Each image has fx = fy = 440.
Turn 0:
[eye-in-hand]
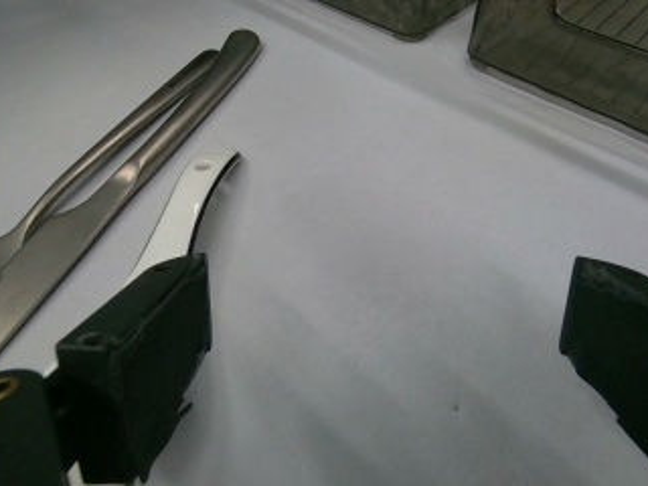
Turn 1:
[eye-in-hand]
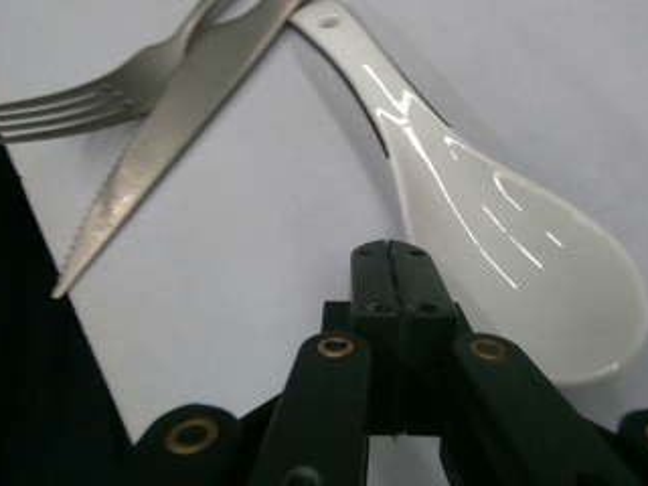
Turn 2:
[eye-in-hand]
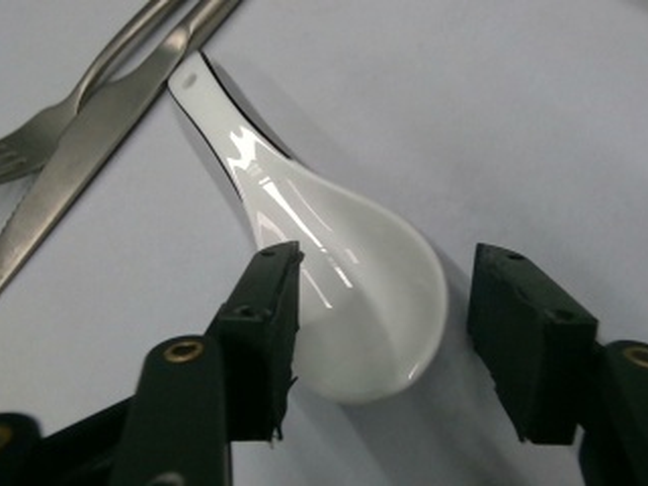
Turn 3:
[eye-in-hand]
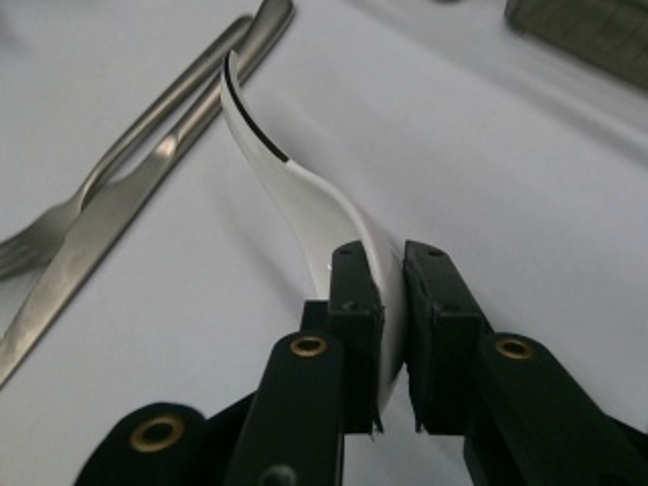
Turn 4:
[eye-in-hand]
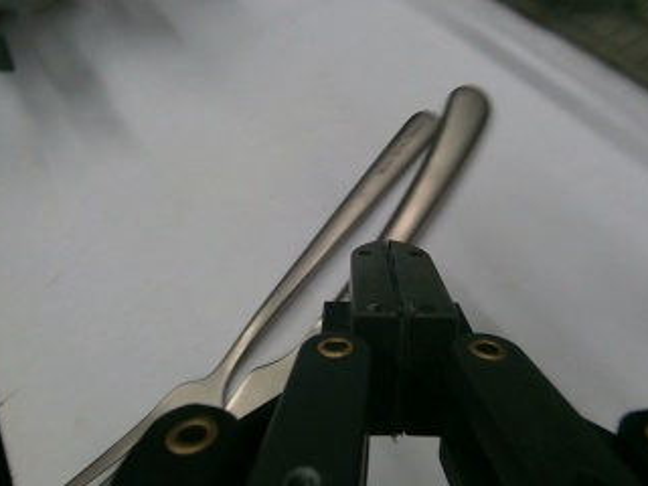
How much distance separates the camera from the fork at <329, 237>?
0.159 meters
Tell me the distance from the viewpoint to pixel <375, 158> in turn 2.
0.133 meters
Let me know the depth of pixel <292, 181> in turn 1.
0.125 meters
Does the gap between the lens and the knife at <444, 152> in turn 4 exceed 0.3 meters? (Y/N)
N
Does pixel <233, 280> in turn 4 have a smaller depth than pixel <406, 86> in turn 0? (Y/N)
Y
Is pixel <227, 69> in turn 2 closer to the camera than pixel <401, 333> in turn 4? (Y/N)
N
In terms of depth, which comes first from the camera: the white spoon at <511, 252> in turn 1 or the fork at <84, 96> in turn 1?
The white spoon
